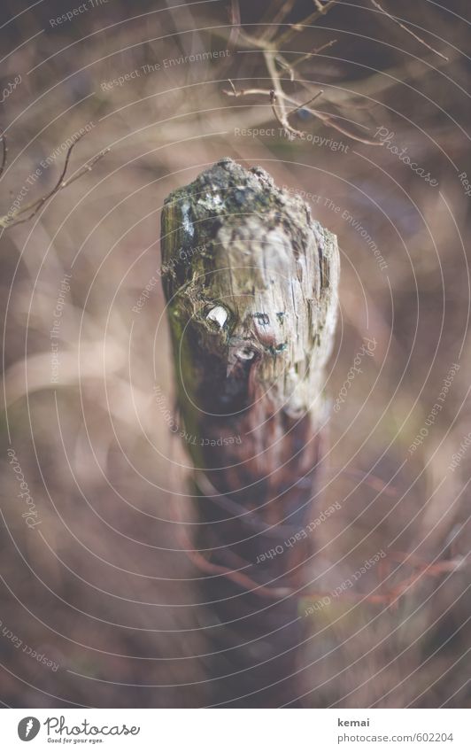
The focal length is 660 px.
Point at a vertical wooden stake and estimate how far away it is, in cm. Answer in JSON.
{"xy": [250, 407], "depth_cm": 43.8}
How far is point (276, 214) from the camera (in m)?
0.414
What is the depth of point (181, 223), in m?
0.410
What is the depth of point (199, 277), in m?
0.409
